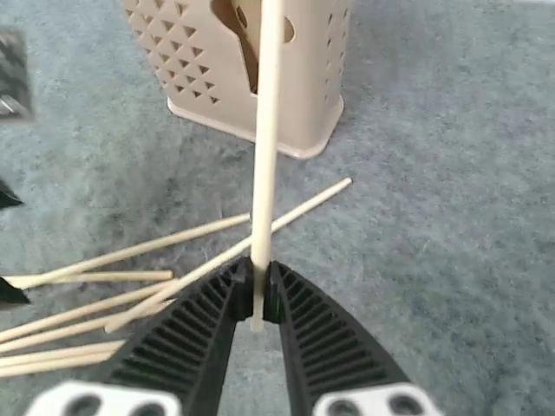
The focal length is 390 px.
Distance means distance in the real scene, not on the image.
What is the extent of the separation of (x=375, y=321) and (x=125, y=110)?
261mm

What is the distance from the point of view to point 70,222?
30.3cm

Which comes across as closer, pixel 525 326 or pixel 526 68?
pixel 525 326

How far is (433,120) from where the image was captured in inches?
11.54

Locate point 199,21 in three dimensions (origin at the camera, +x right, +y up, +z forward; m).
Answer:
(-0.040, 0.100, 0.215)

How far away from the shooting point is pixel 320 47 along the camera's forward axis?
20.8 cm

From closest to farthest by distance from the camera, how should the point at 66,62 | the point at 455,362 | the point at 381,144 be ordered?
1. the point at 455,362
2. the point at 381,144
3. the point at 66,62

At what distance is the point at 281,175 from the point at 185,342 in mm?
208

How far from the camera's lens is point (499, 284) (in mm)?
243

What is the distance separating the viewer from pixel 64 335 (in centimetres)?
26.3

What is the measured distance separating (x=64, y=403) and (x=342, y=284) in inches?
8.00

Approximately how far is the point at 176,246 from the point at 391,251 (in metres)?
0.148

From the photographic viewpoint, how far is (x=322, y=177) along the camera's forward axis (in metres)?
0.287

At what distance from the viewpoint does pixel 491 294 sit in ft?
0.792

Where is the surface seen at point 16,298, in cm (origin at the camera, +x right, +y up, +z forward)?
(-13.7, -5.0, 21.1)

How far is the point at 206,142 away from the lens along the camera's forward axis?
0.313 meters

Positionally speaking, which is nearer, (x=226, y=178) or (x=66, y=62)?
(x=226, y=178)

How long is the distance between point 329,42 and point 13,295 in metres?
0.218

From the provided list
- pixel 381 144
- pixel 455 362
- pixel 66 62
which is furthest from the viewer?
pixel 66 62

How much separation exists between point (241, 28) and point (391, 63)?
0.506 ft

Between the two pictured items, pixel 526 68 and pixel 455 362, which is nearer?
pixel 455 362

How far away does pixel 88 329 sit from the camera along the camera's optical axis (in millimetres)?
263

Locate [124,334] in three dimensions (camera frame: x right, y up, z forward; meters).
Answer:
(-0.098, -0.084, 0.259)
